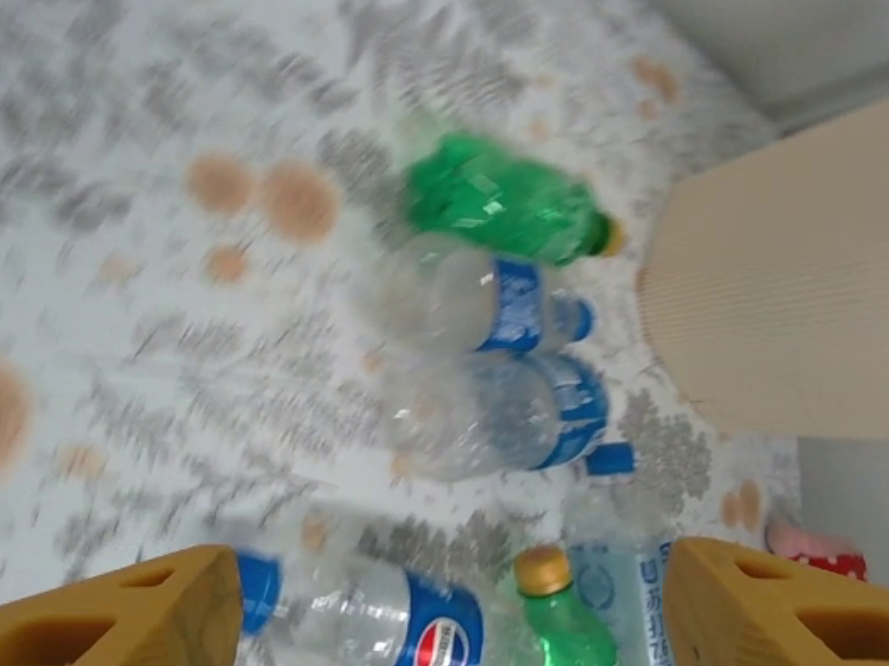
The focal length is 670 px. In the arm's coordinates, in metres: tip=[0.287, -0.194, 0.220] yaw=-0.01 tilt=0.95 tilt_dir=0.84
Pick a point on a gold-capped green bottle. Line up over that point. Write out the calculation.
Gold-capped green bottle: at (565, 665)
Where the gripper would land: (68, 514)
Gap right in the image ~ 0.234 m
Gap up in the image ~ -0.087 m
Image right, in the arm's axes = (cos(yaw), sin(yaw)) = (cos(-0.01), sin(-0.01)) = (1.000, -0.010)
Image up, in the arm's axes = (-sin(yaw), cos(yaw)) = (0.010, 1.000)
Move = gap right * image right + gap up * image up = 0.234 * (1.000, -0.010) + (-0.087) * (0.010, 1.000) = (0.233, -0.089) m
Target = tip + move = (0.287, -0.194) + (0.233, -0.089) = (0.520, -0.283) m
Distance to move = sqrt(0.233**2 + (-0.089)**2) = 0.249 m
Lined up before moving (within 0.02 m)? 0.249 >= 0.02, so no
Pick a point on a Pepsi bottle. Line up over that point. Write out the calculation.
Pepsi bottle: at (396, 639)
Where the gripper would land: (68, 514)
Gap right in the image ~ 0.116 m
Gap up in the image ~ -0.053 m
Image right, in the arm's axes = (cos(yaw), sin(yaw)) = (cos(-0.01), sin(-0.01)) = (1.000, -0.010)
Image up, in the arm's axes = (-sin(yaw), cos(yaw)) = (0.010, 1.000)
Move = gap right * image right + gap up * image up = 0.116 * (1.000, -0.010) + (-0.053) * (0.010, 1.000) = (0.115, -0.054) m
Target = tip + move = (0.287, -0.194) + (0.115, -0.054) = (0.402, -0.248) m
Distance to move = sqrt(0.115**2 + (-0.054)**2) = 0.127 m
Lined up before moving (within 0.02 m)? 0.127 >= 0.02, so no
